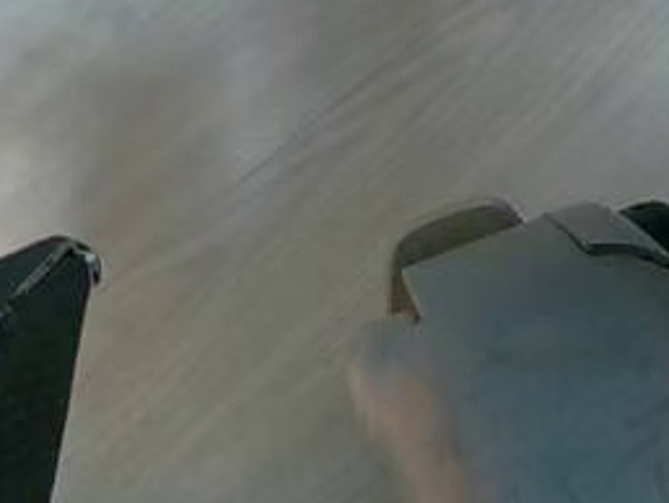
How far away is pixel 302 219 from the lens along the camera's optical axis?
0.514 m

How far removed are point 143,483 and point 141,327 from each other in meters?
0.070

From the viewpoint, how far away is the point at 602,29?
52.1cm

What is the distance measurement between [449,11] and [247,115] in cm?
11.6

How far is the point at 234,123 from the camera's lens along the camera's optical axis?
0.524m

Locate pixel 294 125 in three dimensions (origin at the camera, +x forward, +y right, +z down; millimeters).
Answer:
(522, -20, -63)

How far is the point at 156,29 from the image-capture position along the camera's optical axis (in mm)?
528

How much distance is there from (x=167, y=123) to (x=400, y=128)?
0.117 meters

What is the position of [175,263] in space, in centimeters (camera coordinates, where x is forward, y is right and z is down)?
(51.3, -7.7, 0.5)

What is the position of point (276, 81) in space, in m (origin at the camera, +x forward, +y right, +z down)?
(0.526, -0.030, -0.086)

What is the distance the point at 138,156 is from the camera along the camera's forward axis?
0.522 meters

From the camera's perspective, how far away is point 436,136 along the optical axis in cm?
51.8

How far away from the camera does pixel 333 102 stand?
1.716 feet

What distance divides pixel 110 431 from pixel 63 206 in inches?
4.35

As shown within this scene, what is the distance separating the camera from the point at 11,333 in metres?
0.088

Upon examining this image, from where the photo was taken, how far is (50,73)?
0.524m
